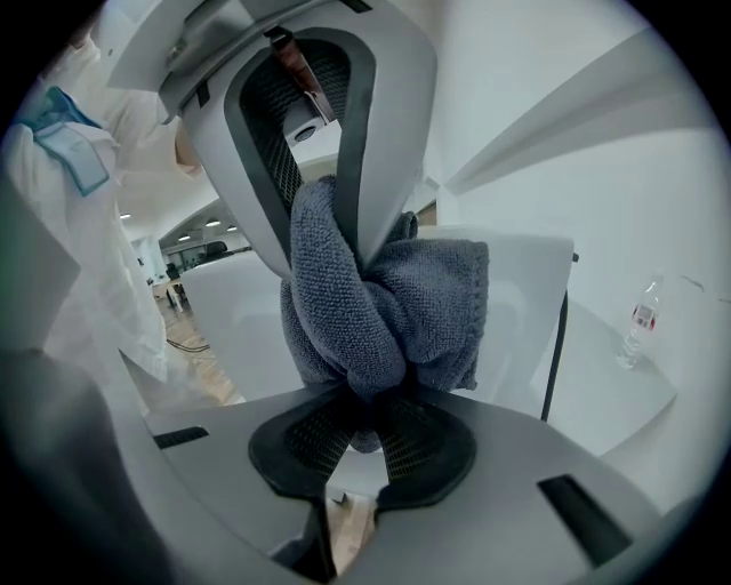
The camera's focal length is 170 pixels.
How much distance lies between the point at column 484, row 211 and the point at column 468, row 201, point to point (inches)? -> 16.3
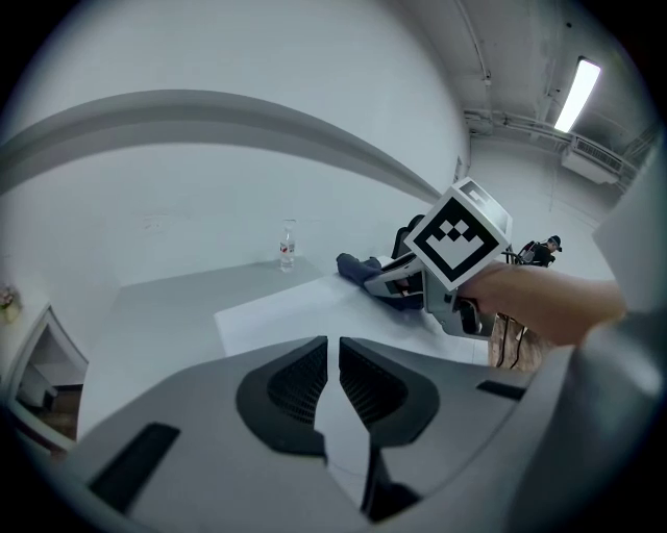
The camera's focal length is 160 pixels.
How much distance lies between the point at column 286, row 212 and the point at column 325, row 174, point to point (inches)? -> 12.8
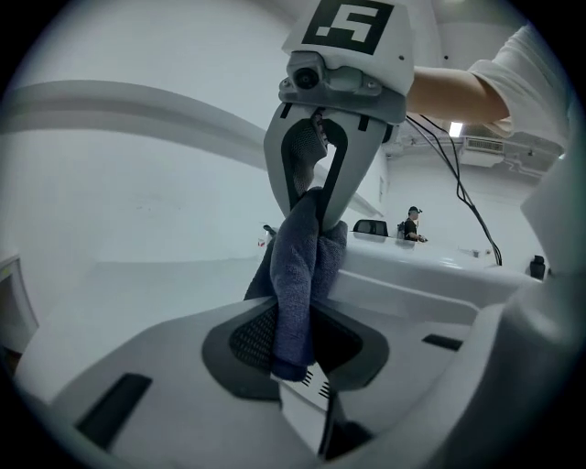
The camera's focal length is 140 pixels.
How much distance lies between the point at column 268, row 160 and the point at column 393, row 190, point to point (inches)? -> 161.7
